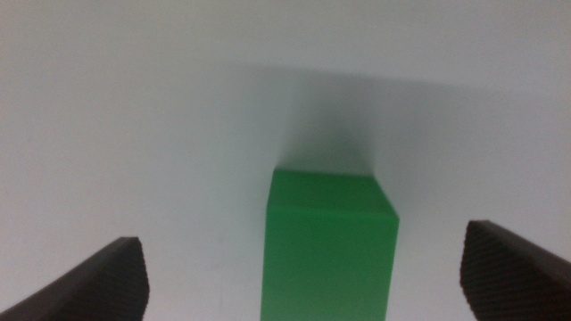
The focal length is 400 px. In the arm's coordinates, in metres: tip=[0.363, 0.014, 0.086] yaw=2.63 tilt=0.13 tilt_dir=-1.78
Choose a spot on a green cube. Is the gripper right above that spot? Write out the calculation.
Green cube: at (332, 218)
Where the gripper would land: (302, 218)
Offset right in the picture ≈ 0.011 m
Offset up in the picture ≈ -0.001 m
Picture right, in the arm's axes = (cos(yaw), sin(yaw)) = (cos(2.63), sin(2.63)) = (-0.872, 0.490)
Picture up, in the arm's axes = (-sin(yaw), cos(yaw)) = (-0.490, -0.872)
Move = offset right × picture right + offset up × picture up = 0.011 × (-0.872, 0.490) + (-0.001) × (-0.490, -0.872) = (-0.009, 0.006) m
New position = tip + move = (0.363, 0.014) + (-0.009, 0.006) = (0.354, 0.020) m
Length of the move = √((-0.009)² + 0.006²) = 0.011 m
Lined up (within 0.02 m)? 0.011 < 0.02, so yes
